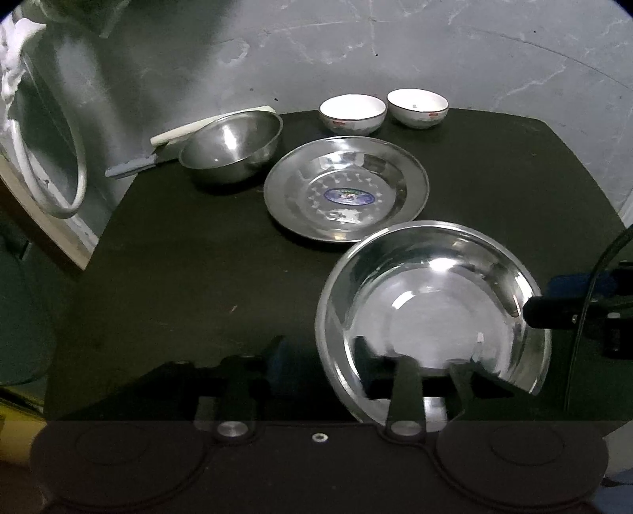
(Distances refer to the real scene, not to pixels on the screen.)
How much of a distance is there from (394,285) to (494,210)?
0.152 m

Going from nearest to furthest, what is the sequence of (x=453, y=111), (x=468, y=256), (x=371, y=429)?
(x=371, y=429)
(x=468, y=256)
(x=453, y=111)

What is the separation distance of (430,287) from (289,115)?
0.358m

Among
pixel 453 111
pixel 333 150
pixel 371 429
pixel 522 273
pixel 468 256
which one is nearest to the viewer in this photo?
pixel 371 429

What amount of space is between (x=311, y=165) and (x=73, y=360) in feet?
1.077

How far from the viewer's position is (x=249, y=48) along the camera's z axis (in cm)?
32.7

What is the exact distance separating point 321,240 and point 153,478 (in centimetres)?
21.7

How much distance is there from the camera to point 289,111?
42.1 centimetres

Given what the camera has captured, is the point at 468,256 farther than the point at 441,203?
No

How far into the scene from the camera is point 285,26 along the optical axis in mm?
301

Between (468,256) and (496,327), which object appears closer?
(496,327)

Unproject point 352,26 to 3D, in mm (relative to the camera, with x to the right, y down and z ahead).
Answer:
(44, -345, 300)

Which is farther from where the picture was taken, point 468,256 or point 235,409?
point 468,256

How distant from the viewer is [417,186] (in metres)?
0.263

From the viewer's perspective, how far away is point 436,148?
12.95 inches

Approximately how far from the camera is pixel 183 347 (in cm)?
21.5

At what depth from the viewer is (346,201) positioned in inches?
11.11

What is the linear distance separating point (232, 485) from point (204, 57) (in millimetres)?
490

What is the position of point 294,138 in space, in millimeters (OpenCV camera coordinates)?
(-35, -186, 370)

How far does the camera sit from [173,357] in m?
0.210

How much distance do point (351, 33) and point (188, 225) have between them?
0.340 meters

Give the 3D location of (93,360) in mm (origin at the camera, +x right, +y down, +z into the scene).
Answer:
(-217, 82, 212)

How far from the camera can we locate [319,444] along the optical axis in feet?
0.177
